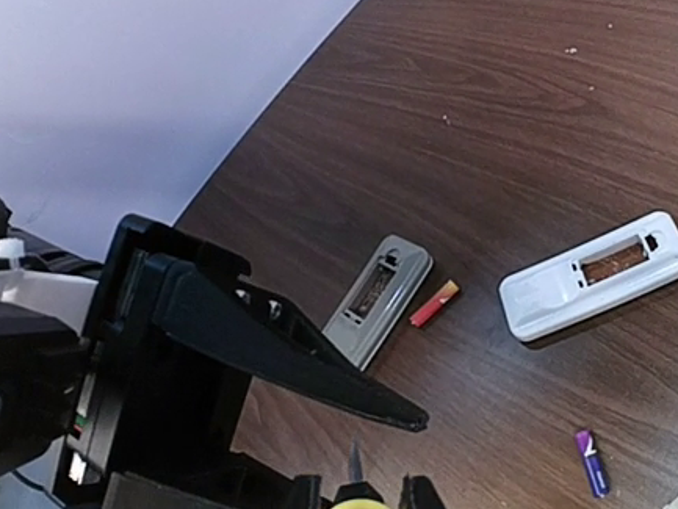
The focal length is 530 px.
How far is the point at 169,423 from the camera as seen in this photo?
0.161 m

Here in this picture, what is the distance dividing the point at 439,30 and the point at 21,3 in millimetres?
493

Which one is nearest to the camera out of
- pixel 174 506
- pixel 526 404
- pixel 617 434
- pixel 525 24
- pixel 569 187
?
pixel 174 506

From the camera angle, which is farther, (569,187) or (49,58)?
(49,58)

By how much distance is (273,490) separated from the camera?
0.164m

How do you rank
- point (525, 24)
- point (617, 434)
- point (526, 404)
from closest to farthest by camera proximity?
1. point (617, 434)
2. point (526, 404)
3. point (525, 24)

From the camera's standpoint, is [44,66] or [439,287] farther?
[44,66]

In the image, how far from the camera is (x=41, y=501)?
55.6cm

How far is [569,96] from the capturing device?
1.384ft

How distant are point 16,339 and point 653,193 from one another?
1.275 ft

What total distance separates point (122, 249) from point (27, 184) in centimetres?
54.4

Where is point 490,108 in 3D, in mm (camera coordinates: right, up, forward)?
(141, 134, 466)

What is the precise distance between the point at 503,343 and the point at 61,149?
553 mm

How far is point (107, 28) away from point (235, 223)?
292mm

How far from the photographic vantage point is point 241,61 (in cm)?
69.7

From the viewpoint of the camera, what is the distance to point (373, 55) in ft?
2.000

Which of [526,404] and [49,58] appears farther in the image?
[49,58]

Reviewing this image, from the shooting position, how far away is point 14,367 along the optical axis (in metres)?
0.097

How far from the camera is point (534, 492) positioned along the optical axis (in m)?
0.297

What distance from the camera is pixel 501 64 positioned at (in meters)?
0.485

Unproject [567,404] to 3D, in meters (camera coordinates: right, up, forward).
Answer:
(0.146, -0.099, 0.312)

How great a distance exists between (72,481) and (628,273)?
12.66 inches

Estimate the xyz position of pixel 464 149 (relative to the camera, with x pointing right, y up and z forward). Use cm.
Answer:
(11.2, 9.4, 46.2)
